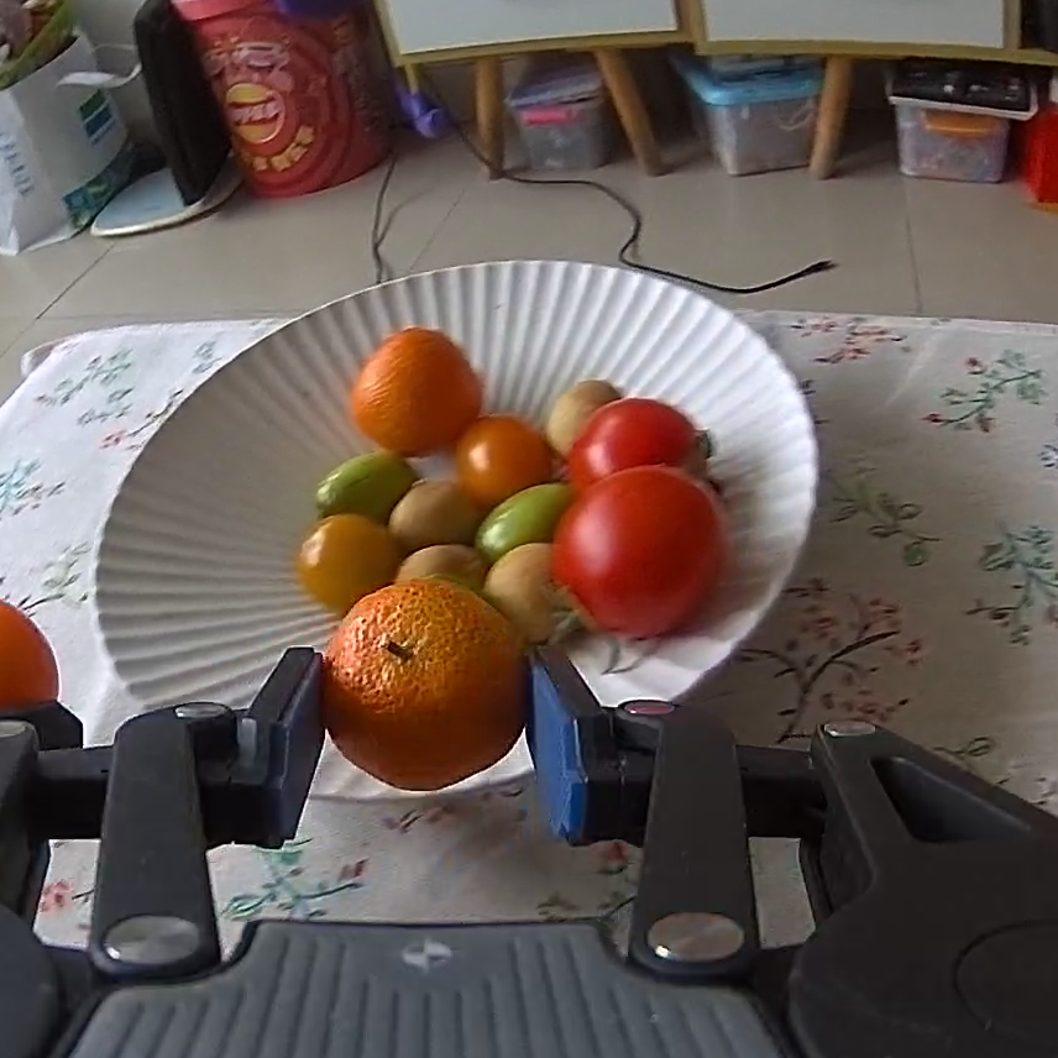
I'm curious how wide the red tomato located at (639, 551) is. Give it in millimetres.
Best guess: 38 mm.

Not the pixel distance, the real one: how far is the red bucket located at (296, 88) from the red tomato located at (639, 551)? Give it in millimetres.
My estimate is 1193 mm.

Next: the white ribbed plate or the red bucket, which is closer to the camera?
The nearer one is the white ribbed plate.

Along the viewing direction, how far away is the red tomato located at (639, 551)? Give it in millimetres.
The red tomato located at (639, 551) sits about 195 mm away.

